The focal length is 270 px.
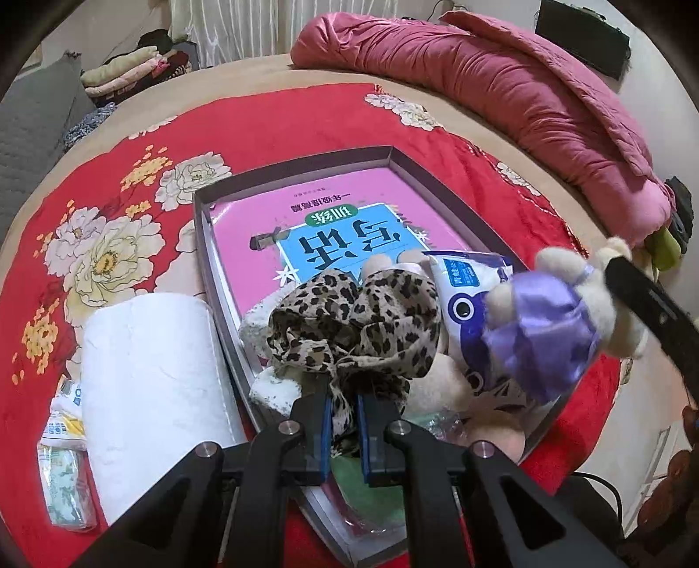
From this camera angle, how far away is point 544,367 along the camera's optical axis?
3.33 inches

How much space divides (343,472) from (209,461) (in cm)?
6.7

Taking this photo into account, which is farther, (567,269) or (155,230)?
(155,230)

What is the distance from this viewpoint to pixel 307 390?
0.357 feet

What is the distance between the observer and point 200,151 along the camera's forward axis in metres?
0.323

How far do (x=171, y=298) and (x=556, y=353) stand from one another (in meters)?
0.172

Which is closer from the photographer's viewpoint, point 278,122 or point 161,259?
point 161,259

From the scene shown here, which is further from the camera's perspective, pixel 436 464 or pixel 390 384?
pixel 390 384

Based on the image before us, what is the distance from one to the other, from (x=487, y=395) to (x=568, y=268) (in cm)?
7.9

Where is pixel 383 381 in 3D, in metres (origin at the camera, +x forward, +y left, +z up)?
(0.102, -0.014, -0.039)

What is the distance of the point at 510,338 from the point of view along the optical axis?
0.094m

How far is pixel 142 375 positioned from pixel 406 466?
105 mm

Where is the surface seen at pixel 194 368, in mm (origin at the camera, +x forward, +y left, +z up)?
(99, 68, -36)

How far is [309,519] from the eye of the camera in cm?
8.2

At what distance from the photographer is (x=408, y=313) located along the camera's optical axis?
4.19 inches

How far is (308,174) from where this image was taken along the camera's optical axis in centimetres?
26.3

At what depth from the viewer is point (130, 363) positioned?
82 millimetres
